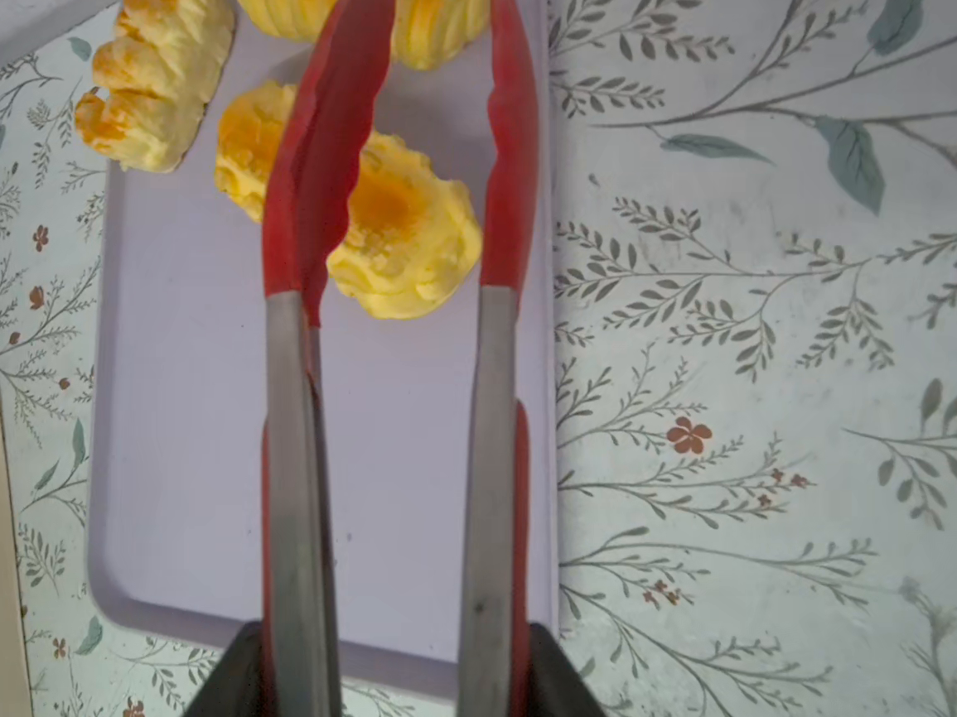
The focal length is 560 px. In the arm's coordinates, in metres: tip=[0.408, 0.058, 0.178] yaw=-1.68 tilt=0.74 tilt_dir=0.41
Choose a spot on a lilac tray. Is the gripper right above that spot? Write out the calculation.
Lilac tray: pixel (177, 415)
Where the gripper would land: (390, 654)
Error right in the image ≈ -0.203 m
Error up in the image ≈ 0.044 m
Image right, in the arm's axes = (cos(yaw), sin(yaw)) = (cos(-1.68), sin(-1.68)) = (-0.109, -0.994)
Image up, in the arm's axes = (-sin(yaw), cos(yaw)) = (0.994, -0.109)
Move = error right × image right + error up × image up = -0.203 × (-0.109, -0.994) + 0.044 × (0.994, -0.109) = (0.066, 0.197) m
Target = tip + move = (0.408, 0.058) + (0.066, 0.197) = (0.474, 0.255) m
Length of the move = √(0.066² + 0.197²) = 0.208 m
Lined up (within 0.02 m)? 0.208 ≥ 0.02, so no
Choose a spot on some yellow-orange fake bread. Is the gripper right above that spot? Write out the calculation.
Yellow-orange fake bread: pixel (161, 63)
Where the gripper would land: (390, 654)
Error right in the image ≈ -0.186 m
Error up in the image ≈ 0.220 m
Image right, in the arm's axes = (cos(yaw), sin(yaw)) = (cos(-1.68), sin(-1.68)) = (-0.109, -0.994)
Image up, in the arm's axes = (-sin(yaw), cos(yaw)) = (0.994, -0.109)
Move = error right × image right + error up × image up = -0.186 × (-0.109, -0.994) + 0.220 × (0.994, -0.109) = (0.239, 0.161) m
Target = tip + move = (0.408, 0.058) + (0.239, 0.161) = (0.647, 0.219) m
Length of the move = √(0.239² + 0.161²) = 0.288 m
Lined up (within 0.02 m)? 0.288 ≥ 0.02, so no
